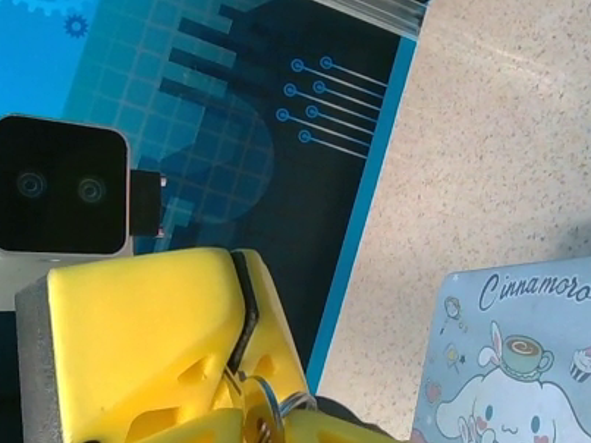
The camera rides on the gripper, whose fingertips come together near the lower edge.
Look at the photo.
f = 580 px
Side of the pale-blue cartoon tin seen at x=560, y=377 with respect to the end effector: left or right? right
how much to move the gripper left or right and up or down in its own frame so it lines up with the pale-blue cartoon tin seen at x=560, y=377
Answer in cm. right by 14.2 cm, down by 11.2 cm
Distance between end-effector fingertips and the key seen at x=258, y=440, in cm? approx. 1.0 cm
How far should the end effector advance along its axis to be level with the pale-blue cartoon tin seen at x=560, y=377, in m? approx. 0.142 m
